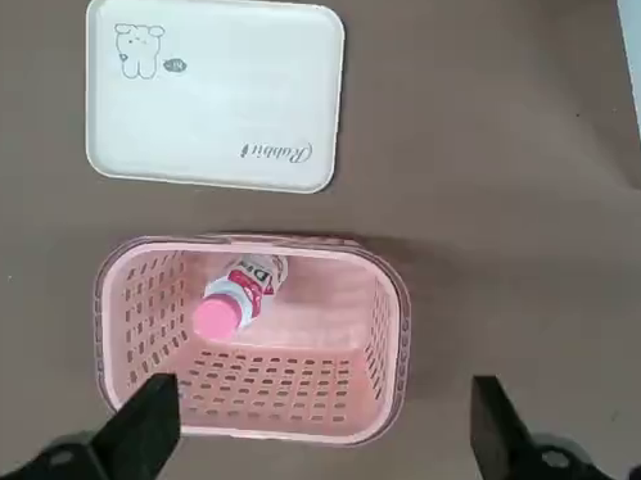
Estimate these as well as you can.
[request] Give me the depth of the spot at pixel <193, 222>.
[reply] roughly 25.3 inches
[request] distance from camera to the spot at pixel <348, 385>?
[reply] roughly 23.2 inches
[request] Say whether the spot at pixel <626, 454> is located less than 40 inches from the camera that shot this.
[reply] yes
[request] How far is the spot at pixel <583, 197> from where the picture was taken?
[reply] roughly 23.2 inches
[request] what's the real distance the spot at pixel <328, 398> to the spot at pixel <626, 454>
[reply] roughly 16.6 inches
